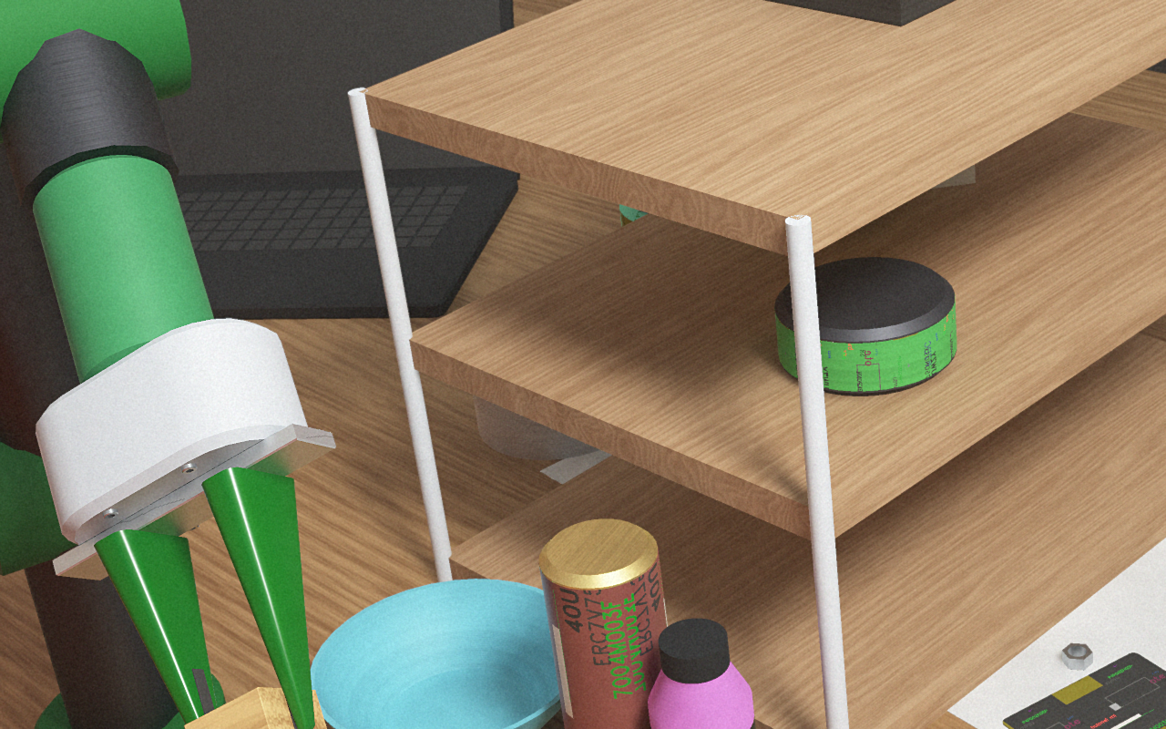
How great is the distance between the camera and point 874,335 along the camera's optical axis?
93.0 centimetres

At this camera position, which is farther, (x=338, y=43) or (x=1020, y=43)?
(x=338, y=43)

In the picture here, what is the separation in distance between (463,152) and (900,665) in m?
0.324

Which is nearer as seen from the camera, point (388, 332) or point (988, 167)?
point (988, 167)

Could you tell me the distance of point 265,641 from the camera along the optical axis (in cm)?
63.6

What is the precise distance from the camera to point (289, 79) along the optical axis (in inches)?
64.75

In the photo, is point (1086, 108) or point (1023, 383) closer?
point (1023, 383)

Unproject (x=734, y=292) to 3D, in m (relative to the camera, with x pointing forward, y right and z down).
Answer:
(1.061, 0.079, -0.038)

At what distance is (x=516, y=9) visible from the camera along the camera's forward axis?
2.030 meters

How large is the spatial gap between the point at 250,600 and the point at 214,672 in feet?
1.517

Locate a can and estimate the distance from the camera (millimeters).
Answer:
(875, 325), 933 millimeters

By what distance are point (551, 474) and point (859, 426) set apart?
0.332 m

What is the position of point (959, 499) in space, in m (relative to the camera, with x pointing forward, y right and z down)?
(1.111, 0.205, 0.074)

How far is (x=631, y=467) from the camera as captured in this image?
1.183m

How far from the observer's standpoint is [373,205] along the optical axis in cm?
102.2

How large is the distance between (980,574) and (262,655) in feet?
1.251

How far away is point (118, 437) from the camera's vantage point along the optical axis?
65.3 cm

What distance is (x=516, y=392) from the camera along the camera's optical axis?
39.50 inches
